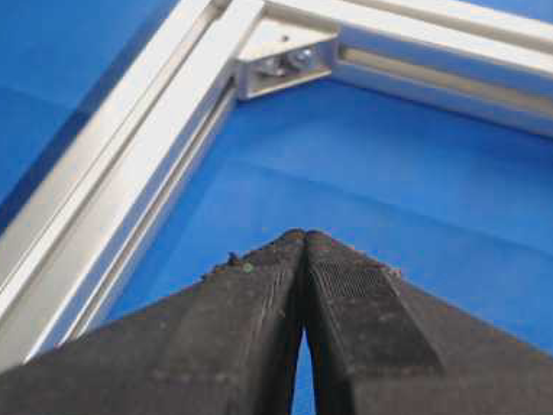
How far is point (393,135) from me, looking through this camera?
a) 338 mm
b) 224 mm
Answer: a) 338 mm
What distance separates point (530,239) from point (107,25)?
a) 681 mm
b) 358 mm
c) 1296 mm
d) 188 mm
Answer: d) 188 mm
Camera-to-point (435,91) range?
a) 342 mm
b) 190 mm
Answer: a) 342 mm
Please identify which of point (362,91) and point (478,308) is nearest the camera.
a) point (362,91)
b) point (478,308)
Answer: b) point (478,308)
Could you work out the distance between point (393,135) and point (435,91)?
a) 23 mm
b) 11 mm
c) 50 mm
Answer: a) 23 mm
Report the depth value at point (530,239).
a) 209 mm
b) 306 mm
Answer: b) 306 mm
